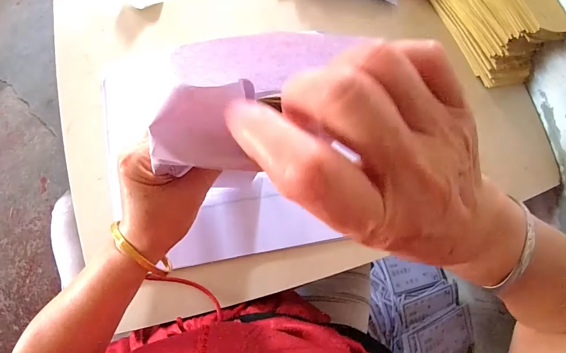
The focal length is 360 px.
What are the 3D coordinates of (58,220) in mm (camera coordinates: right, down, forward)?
(-386, 67, 526)

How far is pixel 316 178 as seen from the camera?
0.340 ft

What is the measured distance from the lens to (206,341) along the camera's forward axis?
276 mm

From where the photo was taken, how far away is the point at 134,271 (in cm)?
26.3

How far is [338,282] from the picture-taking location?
561mm

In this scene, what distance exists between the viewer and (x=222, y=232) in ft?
1.328

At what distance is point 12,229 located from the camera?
3.137 ft

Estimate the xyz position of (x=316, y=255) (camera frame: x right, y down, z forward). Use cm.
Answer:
(4.3, 9.6, 43.0)

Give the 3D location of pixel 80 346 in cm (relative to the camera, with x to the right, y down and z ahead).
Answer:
(-17.5, 14.7, 24.9)

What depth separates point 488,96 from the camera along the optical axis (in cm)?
55.4

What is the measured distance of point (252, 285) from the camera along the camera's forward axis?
1.344ft

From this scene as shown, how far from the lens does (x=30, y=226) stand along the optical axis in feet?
3.199
